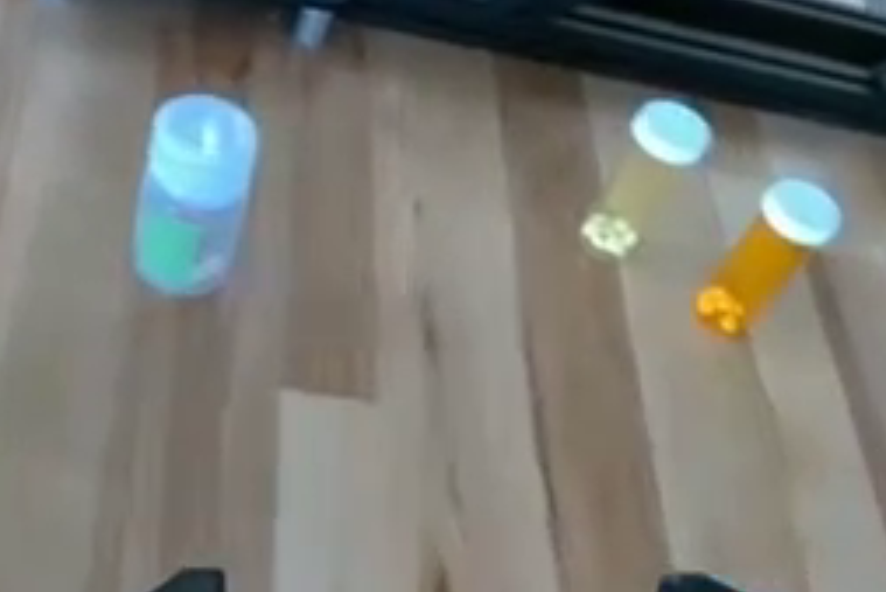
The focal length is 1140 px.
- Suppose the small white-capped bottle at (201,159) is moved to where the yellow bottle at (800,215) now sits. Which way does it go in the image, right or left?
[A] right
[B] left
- A
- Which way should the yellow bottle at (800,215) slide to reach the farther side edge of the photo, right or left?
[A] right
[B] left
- B
